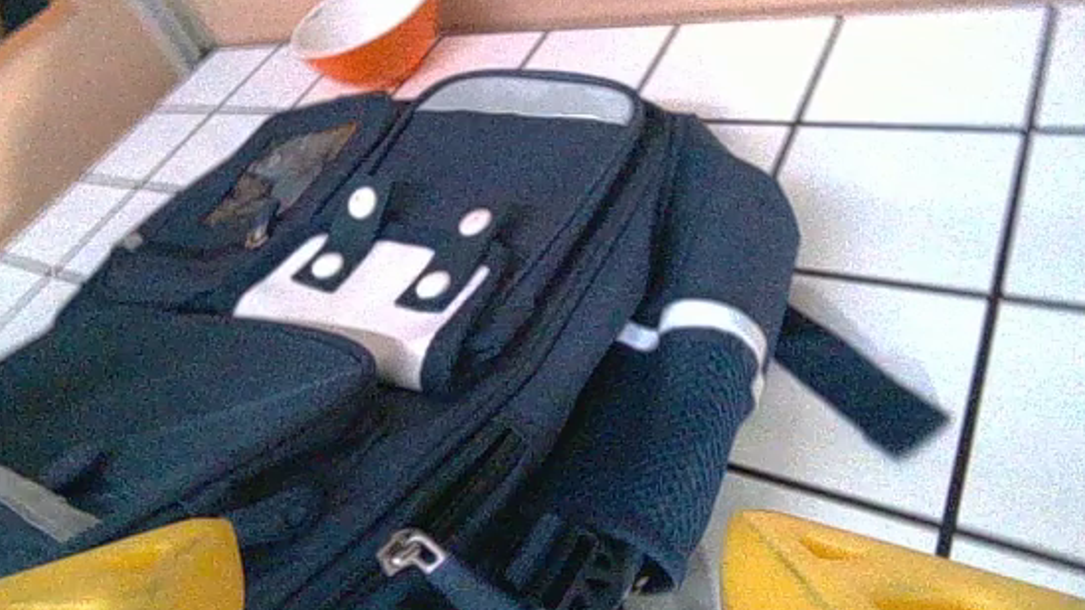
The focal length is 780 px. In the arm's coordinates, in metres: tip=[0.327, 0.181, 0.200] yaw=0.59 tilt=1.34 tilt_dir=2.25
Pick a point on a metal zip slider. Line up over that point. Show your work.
Metal zip slider: pixel (483, 605)
Spot straight below the gripper: below the picture
Error right in the picture ≈ -0.038 m
Error up in the picture ≈ 0.049 m
Picture right, in the arm's axes = (cos(yaw), sin(yaw)) = (cos(0.59), sin(0.59)) = (0.831, 0.556)
Picture up, in the arm's axes = (-sin(yaw), cos(yaw)) = (-0.556, 0.831)
Move = error right * picture right + error up * picture up = -0.038 * (0.831, 0.556) + 0.049 * (-0.556, 0.831) = (-0.059, 0.020) m
Goal = tip + move = (0.327, 0.181) + (-0.059, 0.020) = (0.268, 0.201) m
Length of the move = sqrt((-0.059)^2 + 0.020^2) = 0.062 m
Lined up before moving (within 0.02 m)? 0.062 >= 0.02, so no
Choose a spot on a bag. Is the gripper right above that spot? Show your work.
Bag: pixel (443, 340)
Spot straight below the gripper: below the picture
Error right in the picture ≈ -0.045 m
Error up in the picture ≈ 0.136 m
Picture right, in the arm's axes = (cos(yaw), sin(yaw)) = (cos(0.59), sin(0.59)) = (0.831, 0.556)
Picture up, in the arm's axes = (-sin(yaw), cos(yaw)) = (-0.556, 0.831)
Move = error right * picture right + error up * picture up = -0.045 * (0.831, 0.556) + 0.136 * (-0.556, 0.831) = (-0.113, 0.088) m
Goal = tip + move = (0.327, 0.181) + (-0.113, 0.088) = (0.214, 0.269) m
Length of the move = sqrt((-0.113)^2 + 0.088^2) = 0.143 m
Lined up (within 0.02 m)? 0.143 >= 0.02, so no
